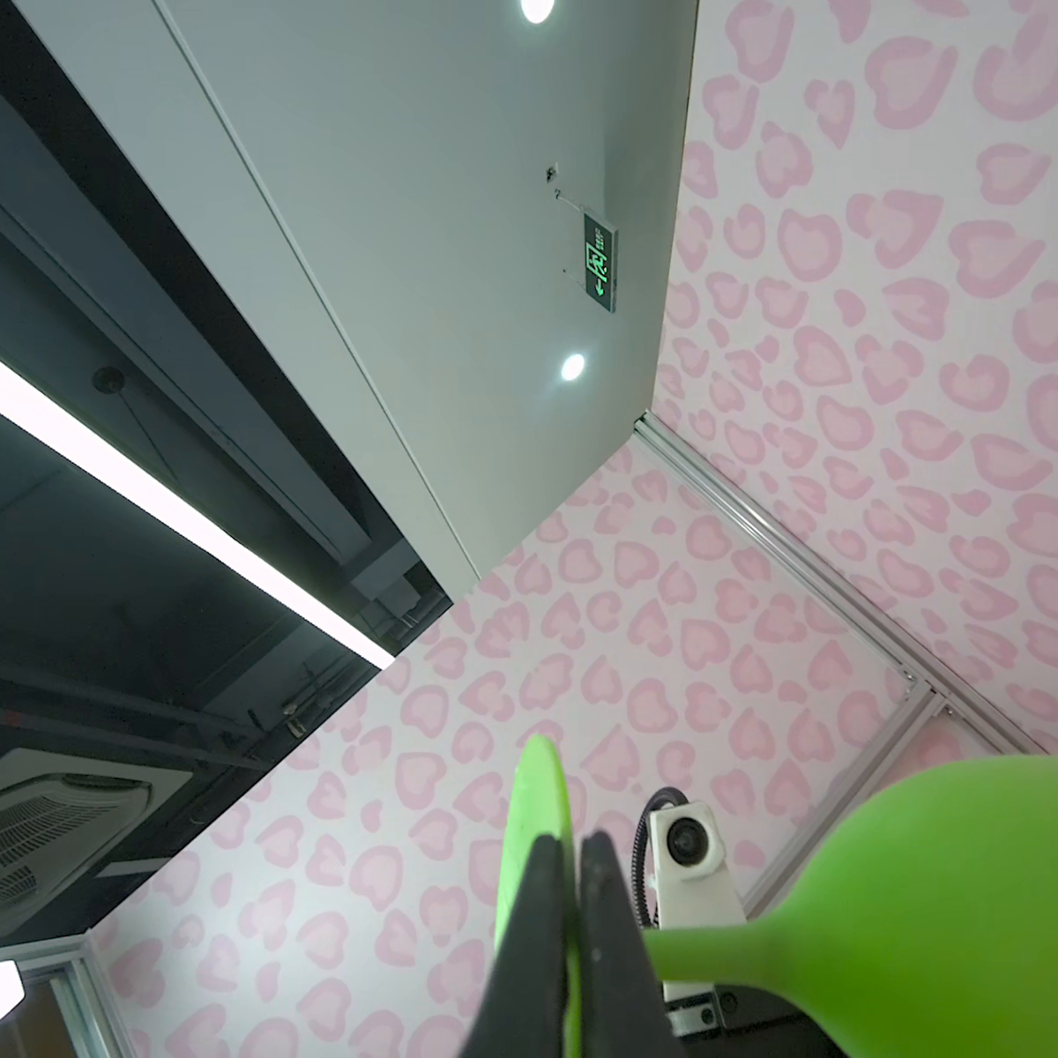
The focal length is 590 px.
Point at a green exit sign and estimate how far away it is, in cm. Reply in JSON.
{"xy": [597, 236], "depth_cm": 200.5}
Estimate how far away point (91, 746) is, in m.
2.230
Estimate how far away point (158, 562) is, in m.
2.770
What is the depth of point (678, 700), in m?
0.828
